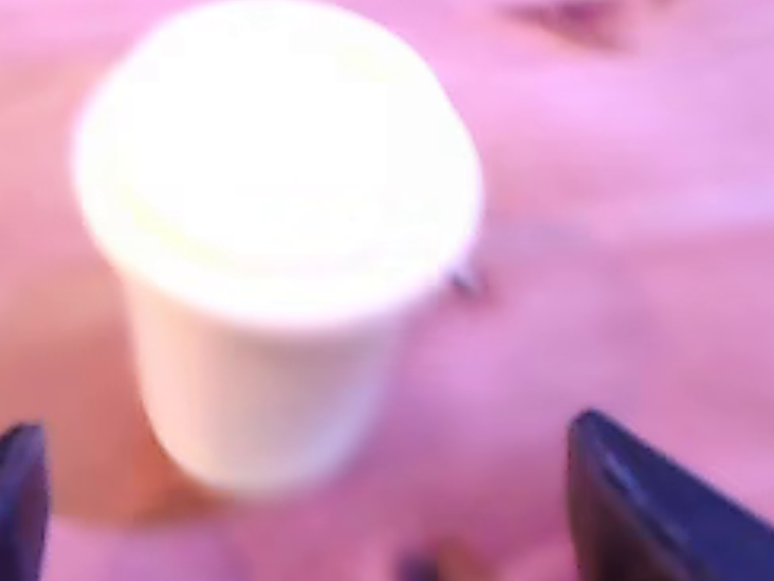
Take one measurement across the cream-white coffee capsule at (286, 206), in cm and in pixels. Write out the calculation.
Actual span ≈ 5.0 cm
Edges: (221, 0), (361, 439)
Apparent span = √((361 − 221)² + (439 − 0)²) = 461 px
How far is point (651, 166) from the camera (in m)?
0.194
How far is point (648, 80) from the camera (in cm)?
20.7
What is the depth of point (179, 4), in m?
0.215
